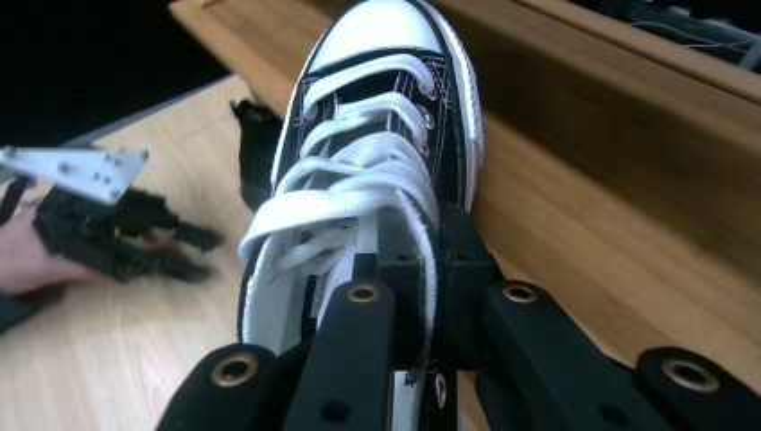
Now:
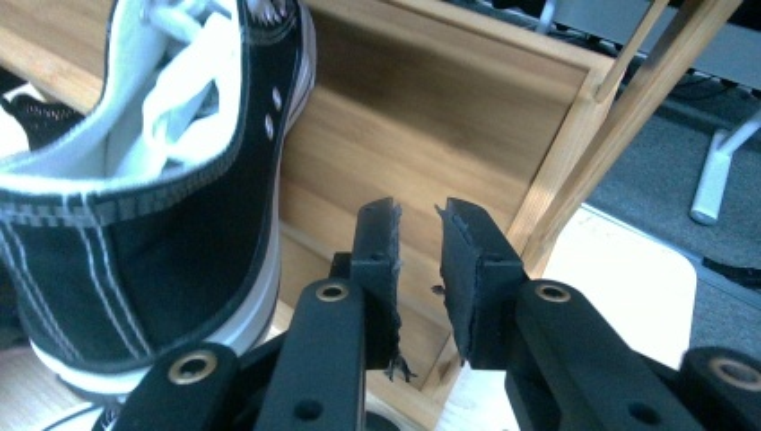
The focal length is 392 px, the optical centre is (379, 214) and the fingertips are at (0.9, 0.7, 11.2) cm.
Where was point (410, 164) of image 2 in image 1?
[642, 261]
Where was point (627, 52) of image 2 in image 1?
out of view
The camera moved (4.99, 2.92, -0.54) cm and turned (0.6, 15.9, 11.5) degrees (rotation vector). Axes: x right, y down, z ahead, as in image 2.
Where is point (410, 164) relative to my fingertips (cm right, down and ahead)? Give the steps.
In image 1: (642, 261)
Lens distortion: small
Corrected for the turn = (642, 261) rotated by (-0.6, -15.9, -11.5) degrees = (510, 222)
Shift in x = 510 - 410 = 100 px
Pixels from centre = 510 - 379 = 131 px
Depth = (focal length * move right - pixels from centre * move ahead) / shift = (392 * 4.99 - 131 * (-0.54)) / 100 = (1956.08 - (-70.74)) / 100 = 2026.82 / 100 = 20.3 cm
Right of the camera = (x - centre x) * depth / focal length = (410 - 379) * 20.3 / 392 = 1.6 cm
Down from the camera = (y - centre y) * depth / focal length = (164 - 214) * 20.3 / 392 = -2.6 cm
From the fingertips = (right, down, depth) - fingertips = (1.6, -2.6, 20.3) - (0.9, 0.7, 11.2) = (0.7, -3.3, 9.1) cm
Would the fingertips close on that exact spot? no
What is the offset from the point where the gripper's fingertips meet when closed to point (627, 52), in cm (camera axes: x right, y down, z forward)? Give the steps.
In image 1: out of view, so can't triangulate
Depth: about 21.2 cm
Right of the camera: about 13.5 cm
Down from the camera: about -8.9 cm
From the fingertips = (right, down, depth) - fingertips = (13.5, -8.9, 21.2) - (0.9, 0.7, 11.2) = (12.6, -9.6, 10.0) cm
Would the fingertips close on that exact spot? no
